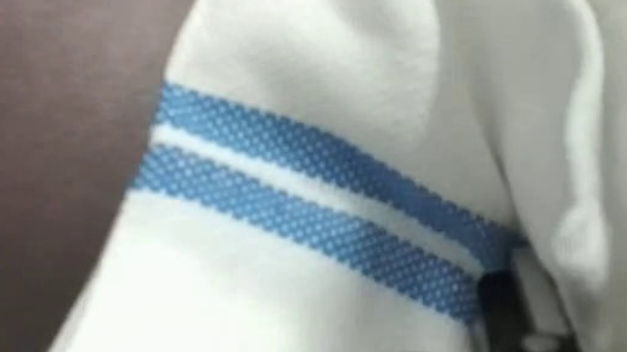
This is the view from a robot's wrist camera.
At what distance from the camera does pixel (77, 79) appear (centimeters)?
19.2 cm
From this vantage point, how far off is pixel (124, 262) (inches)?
6.6 in
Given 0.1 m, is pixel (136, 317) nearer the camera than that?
No
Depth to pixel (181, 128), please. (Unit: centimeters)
17.1 cm
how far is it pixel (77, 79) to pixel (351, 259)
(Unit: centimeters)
7.1 cm
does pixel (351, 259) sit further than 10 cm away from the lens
Yes
